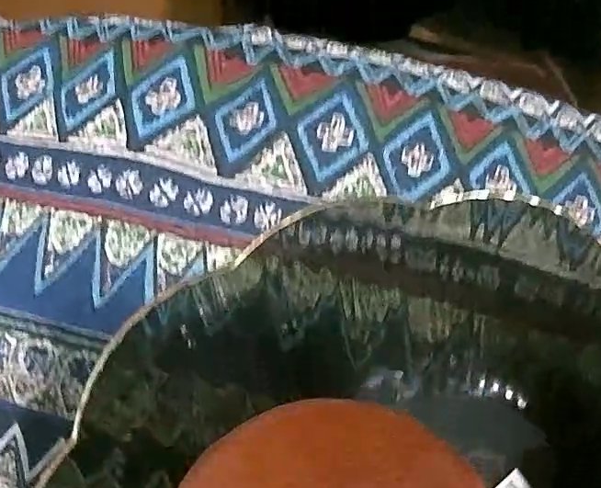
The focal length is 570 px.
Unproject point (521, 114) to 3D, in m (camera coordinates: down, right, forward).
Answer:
(-0.063, 0.096, 0.237)

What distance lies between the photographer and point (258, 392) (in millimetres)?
181

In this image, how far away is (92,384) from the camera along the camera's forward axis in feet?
0.419

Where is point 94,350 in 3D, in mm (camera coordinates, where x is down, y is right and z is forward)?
(35, -73, 187)

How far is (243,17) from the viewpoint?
0.672 metres

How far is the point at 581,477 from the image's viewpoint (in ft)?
0.548

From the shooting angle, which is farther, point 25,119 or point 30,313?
point 25,119

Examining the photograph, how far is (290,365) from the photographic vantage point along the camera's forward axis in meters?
0.187

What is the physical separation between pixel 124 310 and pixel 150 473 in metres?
0.059

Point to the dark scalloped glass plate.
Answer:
(378, 292)

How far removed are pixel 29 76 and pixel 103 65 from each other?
0.117ft

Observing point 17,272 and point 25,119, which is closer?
point 17,272

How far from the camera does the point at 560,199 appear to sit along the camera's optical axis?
0.729 feet

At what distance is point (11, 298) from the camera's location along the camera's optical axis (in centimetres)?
19.2

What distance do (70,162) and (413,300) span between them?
0.147 m

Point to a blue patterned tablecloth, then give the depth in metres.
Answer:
[56,173], 0.216 metres

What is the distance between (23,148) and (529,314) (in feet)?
0.706

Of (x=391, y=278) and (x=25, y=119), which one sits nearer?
(x=391, y=278)

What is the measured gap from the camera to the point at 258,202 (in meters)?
0.216
